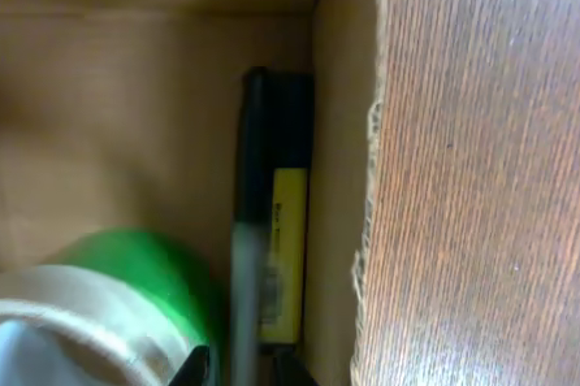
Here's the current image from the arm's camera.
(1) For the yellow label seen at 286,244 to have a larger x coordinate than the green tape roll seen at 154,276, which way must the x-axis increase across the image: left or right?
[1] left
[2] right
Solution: [2] right
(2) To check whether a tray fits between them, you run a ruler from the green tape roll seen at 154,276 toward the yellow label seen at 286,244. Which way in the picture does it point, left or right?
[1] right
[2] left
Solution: [1] right
